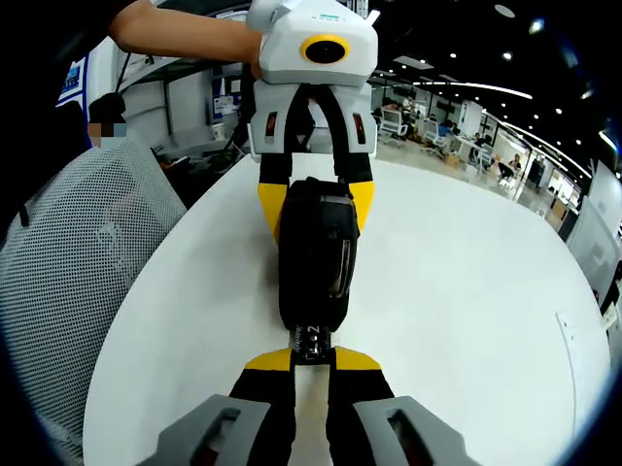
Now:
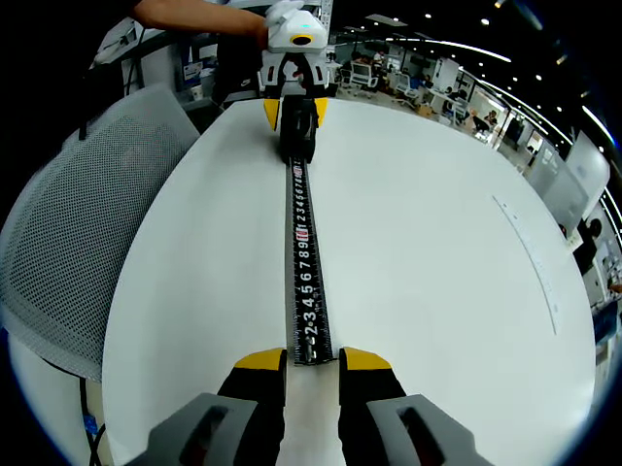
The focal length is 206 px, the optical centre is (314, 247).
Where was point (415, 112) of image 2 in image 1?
[443, 162]
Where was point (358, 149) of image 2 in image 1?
[412, 283]
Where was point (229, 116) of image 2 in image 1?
[228, 182]
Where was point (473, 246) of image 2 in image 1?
out of view
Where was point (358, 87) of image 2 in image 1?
[388, 135]
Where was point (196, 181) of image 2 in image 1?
[150, 332]
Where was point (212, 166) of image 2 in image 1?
[173, 305]
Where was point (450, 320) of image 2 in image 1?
out of view
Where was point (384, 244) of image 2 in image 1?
out of view
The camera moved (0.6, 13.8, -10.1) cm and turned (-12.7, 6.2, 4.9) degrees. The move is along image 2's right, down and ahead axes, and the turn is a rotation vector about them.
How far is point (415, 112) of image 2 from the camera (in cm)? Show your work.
Same point in image 1: (443, 162)
Lens distortion: too large to triangulate
Estimated depth ≈ 316.0 cm
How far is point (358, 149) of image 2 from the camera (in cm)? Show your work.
Same point in image 1: (412, 283)
Lens distortion: too large to triangulate
Estimated depth ≈ 28.9 cm
